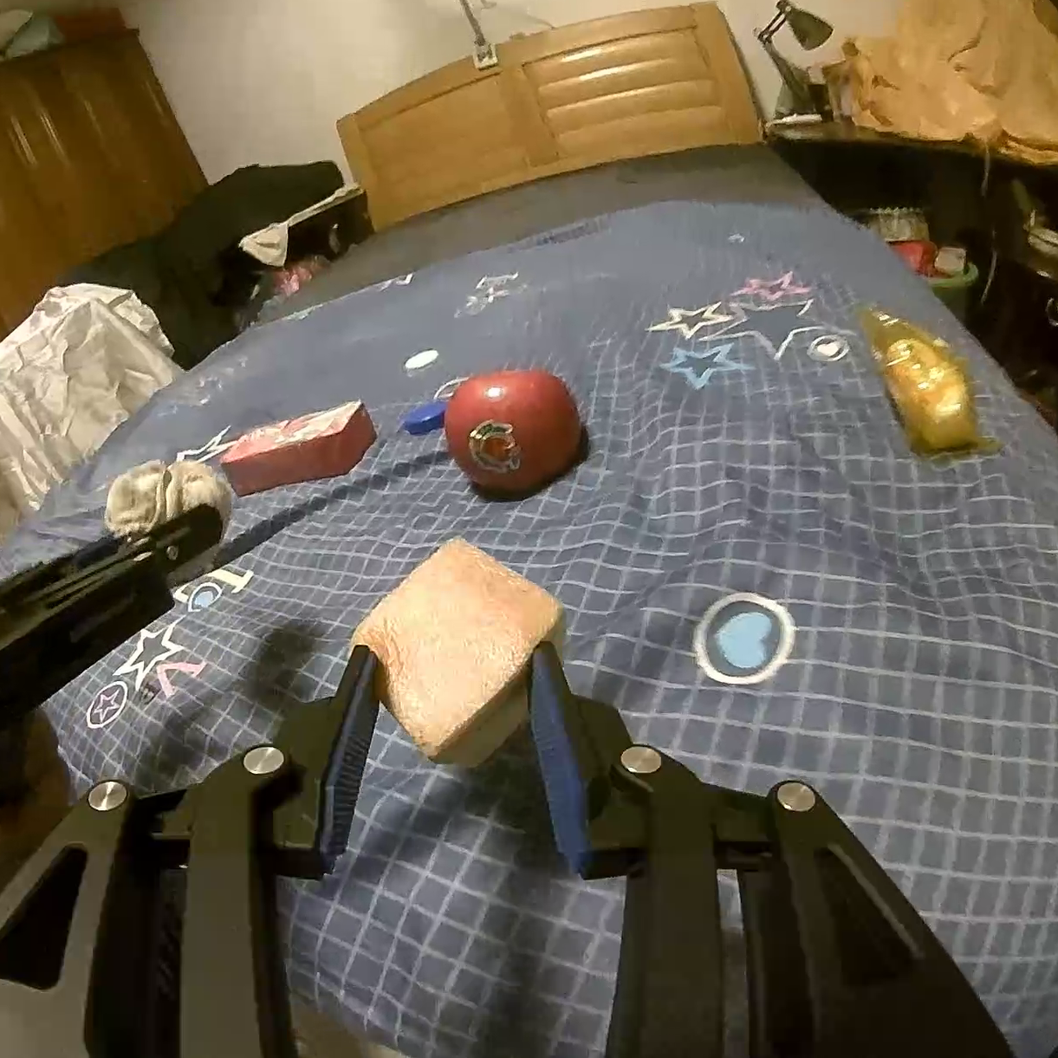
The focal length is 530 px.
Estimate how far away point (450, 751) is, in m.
0.113
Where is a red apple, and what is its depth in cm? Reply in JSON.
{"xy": [513, 427], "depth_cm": 28.3}
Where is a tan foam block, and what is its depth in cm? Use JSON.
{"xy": [436, 673], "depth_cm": 12.1}
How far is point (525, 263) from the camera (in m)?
0.740
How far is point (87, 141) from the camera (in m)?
1.431
